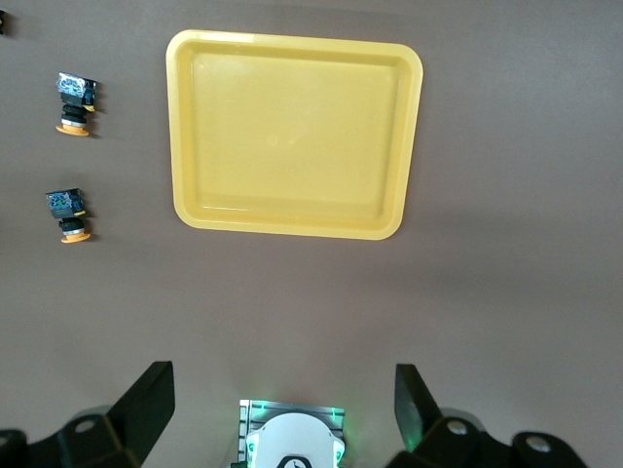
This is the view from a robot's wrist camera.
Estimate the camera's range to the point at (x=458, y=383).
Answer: 67.4 centimetres.
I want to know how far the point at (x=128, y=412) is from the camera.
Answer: 11.3 centimetres.
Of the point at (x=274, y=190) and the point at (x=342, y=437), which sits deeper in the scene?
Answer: The point at (x=342, y=437).
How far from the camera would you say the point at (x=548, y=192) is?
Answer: 56.0 centimetres.
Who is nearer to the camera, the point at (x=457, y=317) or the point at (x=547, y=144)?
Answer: The point at (x=547, y=144).
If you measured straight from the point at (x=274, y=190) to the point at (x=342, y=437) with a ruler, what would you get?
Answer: 49.6 centimetres.
